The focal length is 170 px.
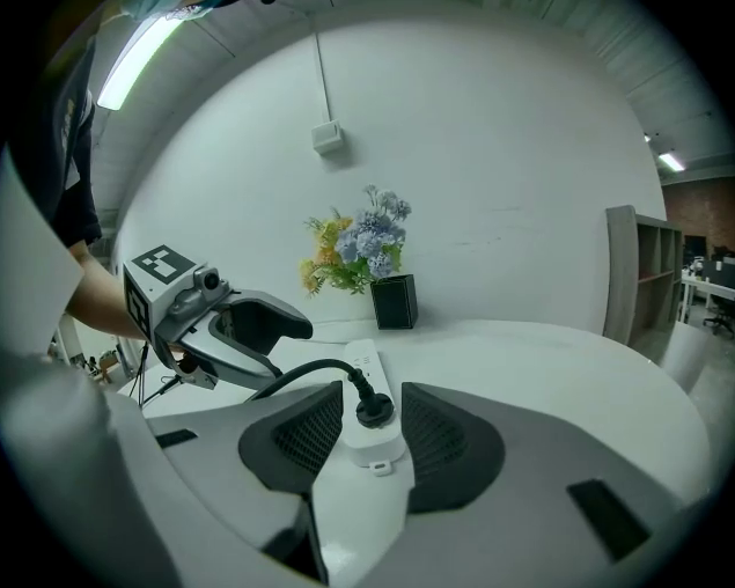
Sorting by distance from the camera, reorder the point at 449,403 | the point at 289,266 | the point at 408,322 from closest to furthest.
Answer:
1. the point at 449,403
2. the point at 408,322
3. the point at 289,266

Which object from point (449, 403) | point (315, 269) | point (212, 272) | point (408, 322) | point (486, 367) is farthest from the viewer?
point (408, 322)

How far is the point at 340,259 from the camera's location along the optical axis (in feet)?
1.17

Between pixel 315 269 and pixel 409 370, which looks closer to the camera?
pixel 409 370

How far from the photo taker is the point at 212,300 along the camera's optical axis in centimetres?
15.2

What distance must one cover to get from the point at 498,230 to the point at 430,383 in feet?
1.57

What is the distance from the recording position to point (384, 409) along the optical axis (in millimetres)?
145

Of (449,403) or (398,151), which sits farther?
(398,151)

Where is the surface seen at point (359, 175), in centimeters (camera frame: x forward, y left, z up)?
(46.9, 2.5, 35.9)

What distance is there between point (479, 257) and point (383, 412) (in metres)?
0.50

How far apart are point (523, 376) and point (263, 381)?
0.31 meters

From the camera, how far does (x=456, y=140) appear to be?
0.39 metres

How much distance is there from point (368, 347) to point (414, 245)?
0.33m

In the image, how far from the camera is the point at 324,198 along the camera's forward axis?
50.3 centimetres

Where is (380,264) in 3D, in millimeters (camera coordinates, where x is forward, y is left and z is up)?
(275, -20, 47)

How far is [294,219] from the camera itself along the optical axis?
0.54 meters

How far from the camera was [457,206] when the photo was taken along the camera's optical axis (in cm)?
44.1

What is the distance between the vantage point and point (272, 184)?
0.52 metres

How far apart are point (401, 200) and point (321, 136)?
39.3cm

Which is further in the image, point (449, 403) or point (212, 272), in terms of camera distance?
point (212, 272)

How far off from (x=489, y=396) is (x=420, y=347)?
0.16 m

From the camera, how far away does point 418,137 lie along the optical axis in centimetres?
41.2

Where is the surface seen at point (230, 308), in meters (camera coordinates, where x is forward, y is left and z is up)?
(0.168, 0.154, -0.016)
